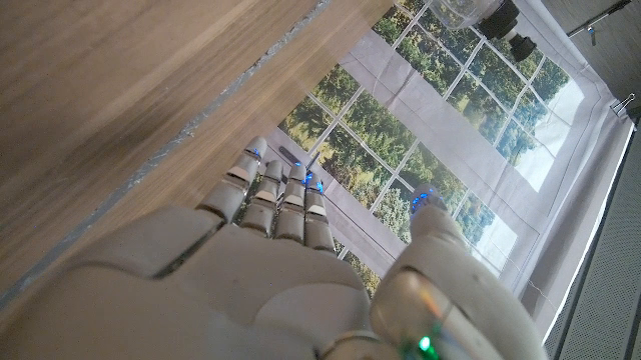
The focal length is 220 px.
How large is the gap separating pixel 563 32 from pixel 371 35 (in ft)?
2.112

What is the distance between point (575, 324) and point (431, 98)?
50.15 inches

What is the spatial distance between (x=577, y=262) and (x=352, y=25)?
854 millimetres

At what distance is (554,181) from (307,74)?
808mm

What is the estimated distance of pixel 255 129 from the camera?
415mm

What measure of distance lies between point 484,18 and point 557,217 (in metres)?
0.740

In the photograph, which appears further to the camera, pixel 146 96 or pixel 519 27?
pixel 519 27

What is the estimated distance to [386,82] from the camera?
60.7 centimetres

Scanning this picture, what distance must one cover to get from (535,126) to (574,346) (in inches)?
39.78

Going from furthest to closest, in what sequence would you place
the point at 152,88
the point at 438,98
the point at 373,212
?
1. the point at 438,98
2. the point at 373,212
3. the point at 152,88

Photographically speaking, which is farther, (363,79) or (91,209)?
(363,79)

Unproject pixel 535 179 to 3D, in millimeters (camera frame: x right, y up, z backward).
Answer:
(639, 24, -679)

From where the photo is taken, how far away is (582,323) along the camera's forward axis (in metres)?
1.039

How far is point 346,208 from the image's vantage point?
1.776 ft

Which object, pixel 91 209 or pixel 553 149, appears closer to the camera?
pixel 91 209

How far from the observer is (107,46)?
0.383 ft

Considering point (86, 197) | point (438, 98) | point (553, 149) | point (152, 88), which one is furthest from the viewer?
point (553, 149)

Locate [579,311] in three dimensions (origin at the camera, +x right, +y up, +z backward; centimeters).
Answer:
(121.5, -54.4, -107.0)

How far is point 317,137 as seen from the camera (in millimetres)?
544

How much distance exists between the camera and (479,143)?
25.58 inches

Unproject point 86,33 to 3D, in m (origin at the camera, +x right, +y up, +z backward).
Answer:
(-0.112, 0.067, -0.106)

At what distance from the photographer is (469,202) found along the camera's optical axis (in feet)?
2.041

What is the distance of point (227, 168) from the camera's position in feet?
1.417
